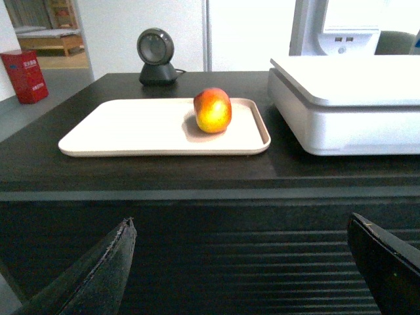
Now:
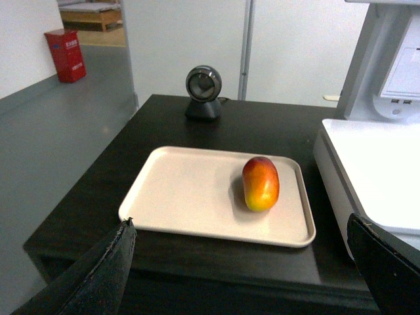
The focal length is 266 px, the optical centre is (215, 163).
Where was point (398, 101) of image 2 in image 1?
[341, 39]
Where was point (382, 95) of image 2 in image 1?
[324, 31]
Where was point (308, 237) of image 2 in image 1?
[263, 144]
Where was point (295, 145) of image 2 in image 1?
[251, 93]
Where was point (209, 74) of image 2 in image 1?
[160, 35]
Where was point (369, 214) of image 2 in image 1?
[316, 93]
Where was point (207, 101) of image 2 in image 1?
[160, 64]
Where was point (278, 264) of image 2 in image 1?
[233, 168]
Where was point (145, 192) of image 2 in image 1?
[90, 131]
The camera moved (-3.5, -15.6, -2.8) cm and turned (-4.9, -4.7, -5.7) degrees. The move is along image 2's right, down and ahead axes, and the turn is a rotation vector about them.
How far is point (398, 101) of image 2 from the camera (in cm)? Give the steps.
Match in image 1: (341, 39)
Lens distortion: small
With the camera's turn undone = (341, 39) rotated by (4.9, 4.7, 5.7) degrees = (390, 19)
Parallax in y = 19 − 101 = -82 px
Pixels from centre = 19 − 163 = -144 px
Depth = (focal length × move down − pixels from centre × move ahead) ÷ parallax = (266 × (-15.6) − (-144) × (-2.8)) ÷ (-82) = (-4149.6 − 403.2) ÷ (-82) = -4552.8 ÷ (-82) = 55.5 cm
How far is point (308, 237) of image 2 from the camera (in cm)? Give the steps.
Match in image 1: (263, 144)
Lens distortion: small
With the camera's turn undone = (263, 144) rotated by (4.9, 4.7, 5.7) degrees = (289, 127)
Parallax in y = 127 − 237 = -110 px
Pixels from centre = 127 − 163 = -36 px
Depth = (focal length × move down − pixels from centre × move ahead) ÷ parallax = (266 × (-15.6) − (-36) × (-2.8)) ÷ (-110) = (-4149.6 − 100.8) ÷ (-110) = -4250.4 ÷ (-110) = 38.6 cm
